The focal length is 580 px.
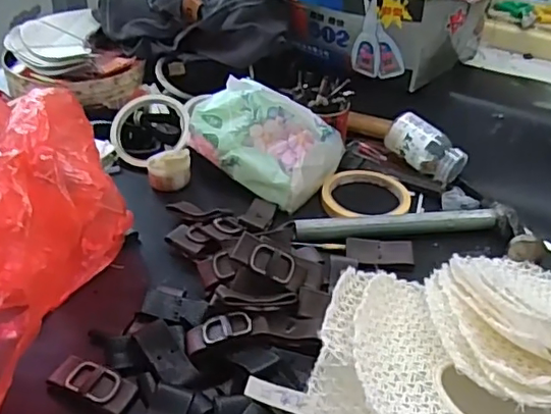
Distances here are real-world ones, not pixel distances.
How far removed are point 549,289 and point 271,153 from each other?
0.957 feet

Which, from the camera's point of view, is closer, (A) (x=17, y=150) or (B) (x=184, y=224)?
(A) (x=17, y=150)

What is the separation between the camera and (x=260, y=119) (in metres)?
0.60

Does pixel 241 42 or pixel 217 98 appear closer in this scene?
pixel 217 98

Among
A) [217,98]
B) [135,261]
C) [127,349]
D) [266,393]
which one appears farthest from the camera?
[217,98]

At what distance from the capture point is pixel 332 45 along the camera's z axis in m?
0.71

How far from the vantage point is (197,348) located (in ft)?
1.44

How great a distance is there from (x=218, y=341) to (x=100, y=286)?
5.42 inches

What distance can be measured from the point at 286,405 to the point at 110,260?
26.0 cm

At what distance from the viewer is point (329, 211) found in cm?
60.6

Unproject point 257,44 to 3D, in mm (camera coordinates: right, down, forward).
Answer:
(-22, -193, 695)

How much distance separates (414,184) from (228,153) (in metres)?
0.21

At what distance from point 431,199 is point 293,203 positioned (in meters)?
0.16

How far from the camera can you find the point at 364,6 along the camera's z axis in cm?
65.5

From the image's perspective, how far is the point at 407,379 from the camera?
350 mm

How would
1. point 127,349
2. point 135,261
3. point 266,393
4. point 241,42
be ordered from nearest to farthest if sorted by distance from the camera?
point 266,393, point 127,349, point 135,261, point 241,42

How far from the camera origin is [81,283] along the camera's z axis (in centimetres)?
51.3

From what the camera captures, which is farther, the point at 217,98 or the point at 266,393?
the point at 217,98

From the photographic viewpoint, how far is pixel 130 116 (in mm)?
688

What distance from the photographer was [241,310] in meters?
0.45

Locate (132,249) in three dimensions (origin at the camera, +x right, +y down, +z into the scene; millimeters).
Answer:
(-134, 40, 547)

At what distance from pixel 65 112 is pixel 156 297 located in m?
0.16

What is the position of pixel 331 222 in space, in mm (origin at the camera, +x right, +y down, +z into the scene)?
(54, 15, 562)
